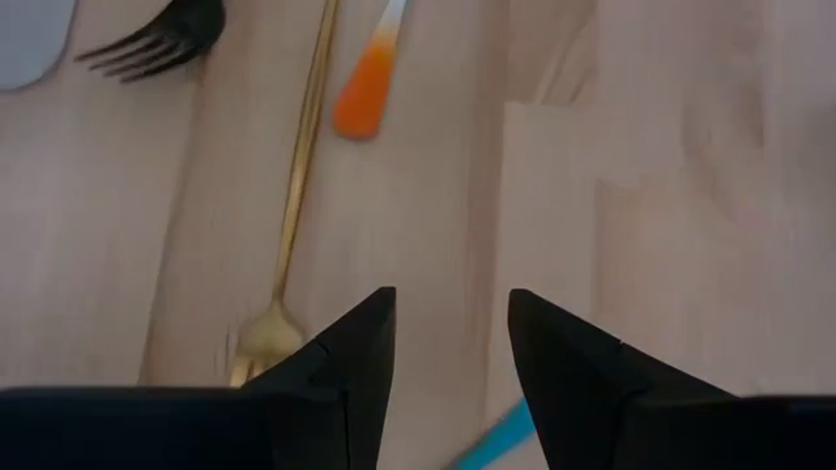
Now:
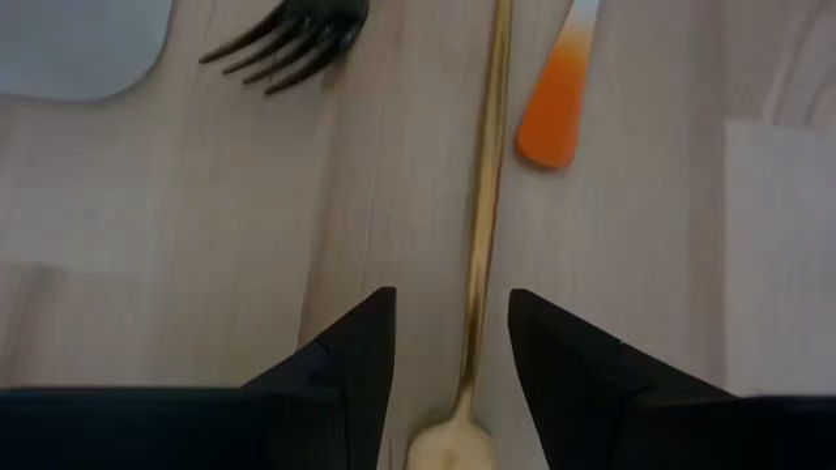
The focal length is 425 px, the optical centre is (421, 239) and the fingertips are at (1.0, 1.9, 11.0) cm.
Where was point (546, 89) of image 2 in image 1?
[359, 76]
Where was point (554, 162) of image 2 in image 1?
[363, 134]
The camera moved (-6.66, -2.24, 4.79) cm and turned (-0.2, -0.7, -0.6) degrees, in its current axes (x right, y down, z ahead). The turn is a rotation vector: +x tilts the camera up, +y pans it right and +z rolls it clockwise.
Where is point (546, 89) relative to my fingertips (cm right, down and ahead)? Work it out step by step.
Match in image 1: (359, 76)
Lens distortion: small
Corrected for the turn = (359, 76) rotated by (0.2, 0.7, 0.6) degrees = (366, 74)
Shift in x = 366 - 546 = -180 px
Pixels from centre = 366 - 421 = -55 px
Depth = (focal length * move right - pixels from centre * move ahead) / shift = (425 * (-6.66) - (-55) * 4.79) / (-180) = (-2830.5 - (-263.45)) / (-180) = -2567.05 / (-180) = 14.3 cm
Right of the camera = (x - centre x) * depth / focal length = (546 - 421) * 14.3 / 425 = 4.2 cm
Down from the camera = (y - centre y) * depth / focal length = (89 - 239) * 14.3 / 425 = -5.0 cm
From the fingertips = (right, down, depth) - fingertips = (4.2, -5.0, 14.3) - (1.0, 1.9, 11.0) = (3.2, -6.9, 3.3) cm
Would the fingertips close on that exact spot? no
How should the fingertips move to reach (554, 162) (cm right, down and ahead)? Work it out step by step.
Match in image 1: (363, 134)
Lens distortion: small
Corrected for the turn = (363, 134) rotated by (0.2, 0.7, 0.6) degrees = (369, 132)
Shift in x = 369 - 554 = -185 px
Pixels from centre = 369 - 421 = -52 px
Depth = (focal length * move right - pixels from centre * move ahead) / shift = (425 * (-6.66) - (-52) * 4.79) / (-185) = (-2830.5 - (-249.08)) / (-185) = -2581.42 / (-185) = 14.0 cm
Right of the camera = (x - centre x) * depth / focal length = (554 - 421) * 14.0 / 425 = 4.4 cm
Down from the camera = (y - centre y) * depth / focal length = (162 - 239) * 14.0 / 425 = -2.5 cm
From the fingertips = (right, down, depth) - fingertips = (4.4, -2.5, 14.0) - (1.0, 1.9, 11.0) = (3.4, -4.4, 3.0) cm
Would the fingertips close on that exact spot? no
